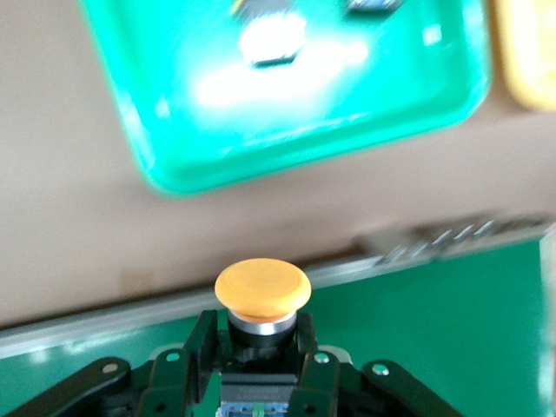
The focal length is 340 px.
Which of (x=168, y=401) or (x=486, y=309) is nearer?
(x=168, y=401)

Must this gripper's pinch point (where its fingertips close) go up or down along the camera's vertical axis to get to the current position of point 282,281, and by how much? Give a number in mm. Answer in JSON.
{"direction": "up", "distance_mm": 29}

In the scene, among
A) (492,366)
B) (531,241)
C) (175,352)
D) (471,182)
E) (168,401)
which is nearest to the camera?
(168,401)

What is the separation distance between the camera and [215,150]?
0.853ft

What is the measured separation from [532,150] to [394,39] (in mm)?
145

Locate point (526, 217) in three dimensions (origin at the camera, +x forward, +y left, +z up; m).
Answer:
(0.283, -0.209, -0.007)

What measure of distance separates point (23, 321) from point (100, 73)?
22.1cm

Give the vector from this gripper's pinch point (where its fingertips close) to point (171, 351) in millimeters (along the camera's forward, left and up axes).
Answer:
(-45, 28, 10)

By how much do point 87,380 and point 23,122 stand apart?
0.23m

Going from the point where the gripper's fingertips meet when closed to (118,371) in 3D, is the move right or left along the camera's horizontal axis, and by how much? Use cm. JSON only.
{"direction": "left", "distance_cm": 4.1}

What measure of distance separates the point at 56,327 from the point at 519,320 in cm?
32.2

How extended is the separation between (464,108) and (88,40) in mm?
273

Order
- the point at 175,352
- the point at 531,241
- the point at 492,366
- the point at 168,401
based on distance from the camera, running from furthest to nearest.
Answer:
the point at 492,366 > the point at 531,241 > the point at 175,352 > the point at 168,401

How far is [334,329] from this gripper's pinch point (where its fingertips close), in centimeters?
7.9

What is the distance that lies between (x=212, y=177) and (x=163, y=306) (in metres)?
0.10

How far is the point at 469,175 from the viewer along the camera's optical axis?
0.894 ft

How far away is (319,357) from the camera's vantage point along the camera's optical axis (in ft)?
0.38

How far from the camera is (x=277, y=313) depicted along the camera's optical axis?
131mm

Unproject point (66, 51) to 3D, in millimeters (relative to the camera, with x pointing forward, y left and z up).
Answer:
(240, 154, 114)

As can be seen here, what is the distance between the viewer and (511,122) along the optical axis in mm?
263

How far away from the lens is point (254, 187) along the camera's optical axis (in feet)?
0.88

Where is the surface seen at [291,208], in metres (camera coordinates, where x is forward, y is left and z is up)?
(0.274, -0.009, 0.001)

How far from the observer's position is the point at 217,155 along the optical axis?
26.0cm

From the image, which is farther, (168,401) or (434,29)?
(434,29)

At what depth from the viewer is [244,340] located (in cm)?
13.7

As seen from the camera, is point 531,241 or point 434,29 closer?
point 531,241

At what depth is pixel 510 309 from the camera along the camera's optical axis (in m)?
0.23
